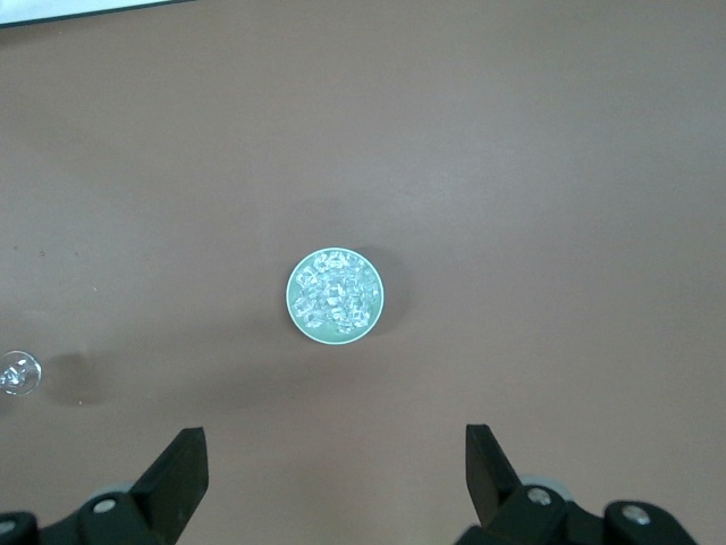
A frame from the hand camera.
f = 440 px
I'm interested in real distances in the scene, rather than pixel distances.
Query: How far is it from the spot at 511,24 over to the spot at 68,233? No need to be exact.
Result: Measured point to point, the spot at 511,24 and the spot at 68,233 are 0.72 metres apart.
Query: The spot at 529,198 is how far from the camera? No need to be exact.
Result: The depth at the spot at 529,198 is 0.64 metres.
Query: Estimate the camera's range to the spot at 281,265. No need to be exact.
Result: The depth at the spot at 281,265 is 0.65 metres.
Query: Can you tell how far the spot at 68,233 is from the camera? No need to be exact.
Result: Judging by eye, the spot at 68,233 is 0.65 metres from the camera.
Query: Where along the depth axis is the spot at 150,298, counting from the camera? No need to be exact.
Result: Measured from the camera, the spot at 150,298 is 0.66 metres away.
